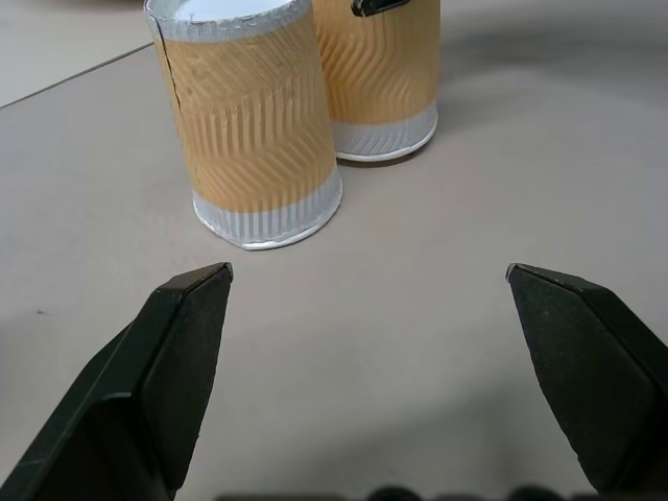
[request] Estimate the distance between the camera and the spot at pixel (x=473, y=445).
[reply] 11.3 cm
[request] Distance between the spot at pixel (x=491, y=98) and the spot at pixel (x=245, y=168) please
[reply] 16.0 cm
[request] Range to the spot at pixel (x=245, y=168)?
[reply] 15.1 cm
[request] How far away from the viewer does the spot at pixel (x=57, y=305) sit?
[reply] 15.8 cm
